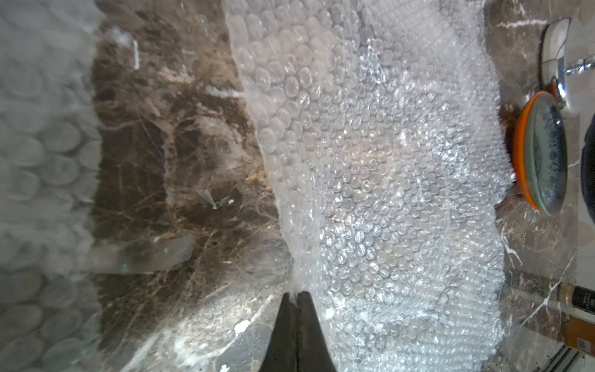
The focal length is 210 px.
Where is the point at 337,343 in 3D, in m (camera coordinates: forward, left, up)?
(0.152, -0.031, -0.108)

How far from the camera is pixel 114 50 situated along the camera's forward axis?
95mm

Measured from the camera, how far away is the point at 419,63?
0.582 ft

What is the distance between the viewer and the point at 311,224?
142 millimetres

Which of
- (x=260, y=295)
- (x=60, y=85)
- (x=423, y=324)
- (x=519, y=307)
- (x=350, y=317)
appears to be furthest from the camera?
(x=519, y=307)

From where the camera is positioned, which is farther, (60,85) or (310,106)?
(310,106)

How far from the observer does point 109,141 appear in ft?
0.312

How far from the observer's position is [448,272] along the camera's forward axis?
0.204m

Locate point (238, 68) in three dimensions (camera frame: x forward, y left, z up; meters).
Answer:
(0.120, 0.032, 0.063)

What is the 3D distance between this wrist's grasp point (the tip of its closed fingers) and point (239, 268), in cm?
4.3

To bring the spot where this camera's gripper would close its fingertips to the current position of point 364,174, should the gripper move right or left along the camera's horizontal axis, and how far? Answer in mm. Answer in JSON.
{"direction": "right", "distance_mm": 53}

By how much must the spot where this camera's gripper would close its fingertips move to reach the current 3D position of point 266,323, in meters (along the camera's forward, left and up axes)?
(0.035, 0.017, -0.030)

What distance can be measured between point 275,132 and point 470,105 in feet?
0.718

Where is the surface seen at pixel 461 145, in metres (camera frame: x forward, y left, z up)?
(0.208, -0.167, 0.038)

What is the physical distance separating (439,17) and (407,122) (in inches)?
4.06

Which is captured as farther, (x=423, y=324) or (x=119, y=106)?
(x=423, y=324)

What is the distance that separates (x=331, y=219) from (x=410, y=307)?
0.370 ft

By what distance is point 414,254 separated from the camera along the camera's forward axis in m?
0.180

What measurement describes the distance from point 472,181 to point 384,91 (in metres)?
0.147

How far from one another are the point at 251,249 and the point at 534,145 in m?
0.339

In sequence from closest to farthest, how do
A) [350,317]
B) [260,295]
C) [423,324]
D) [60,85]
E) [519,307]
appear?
[60,85], [260,295], [350,317], [423,324], [519,307]

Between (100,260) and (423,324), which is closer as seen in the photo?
(100,260)

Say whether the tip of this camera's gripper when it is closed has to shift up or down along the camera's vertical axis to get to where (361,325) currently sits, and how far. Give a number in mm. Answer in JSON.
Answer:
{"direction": "down", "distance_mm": 50}

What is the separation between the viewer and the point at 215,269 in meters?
0.117

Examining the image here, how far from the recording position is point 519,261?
29.7 cm

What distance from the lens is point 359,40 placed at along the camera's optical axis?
14.9cm

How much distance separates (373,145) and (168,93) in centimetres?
13.7
